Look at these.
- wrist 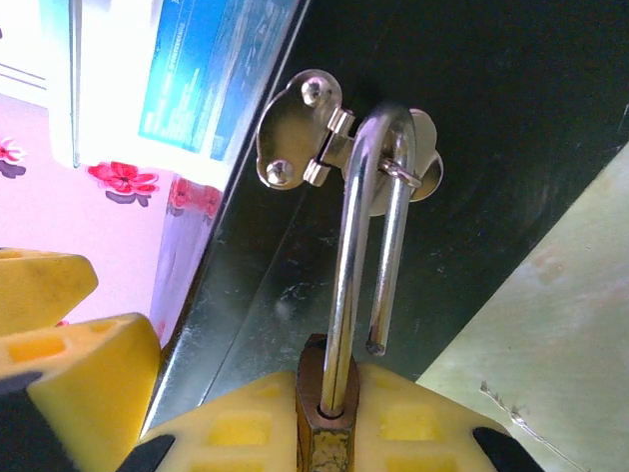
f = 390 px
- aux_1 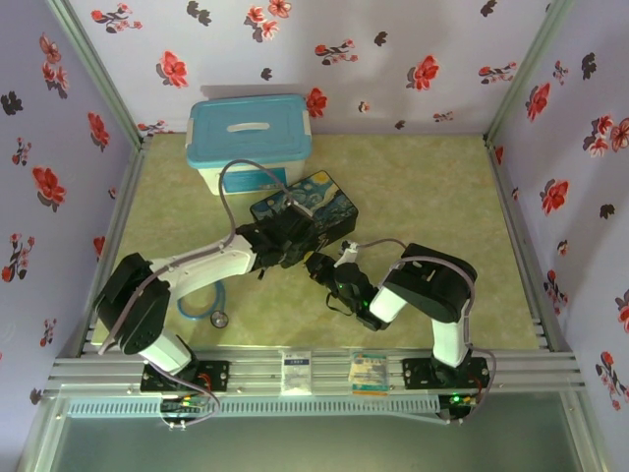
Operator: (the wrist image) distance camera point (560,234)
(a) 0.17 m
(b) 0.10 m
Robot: (b)
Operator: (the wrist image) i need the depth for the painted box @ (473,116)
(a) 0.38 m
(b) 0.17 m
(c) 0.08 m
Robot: (c)
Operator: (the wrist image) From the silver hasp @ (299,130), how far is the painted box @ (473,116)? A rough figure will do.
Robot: 0.04 m.
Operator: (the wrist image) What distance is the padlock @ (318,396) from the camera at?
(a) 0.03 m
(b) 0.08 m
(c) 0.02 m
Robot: (b)
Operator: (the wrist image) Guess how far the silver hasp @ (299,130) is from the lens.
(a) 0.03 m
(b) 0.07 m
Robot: (b)
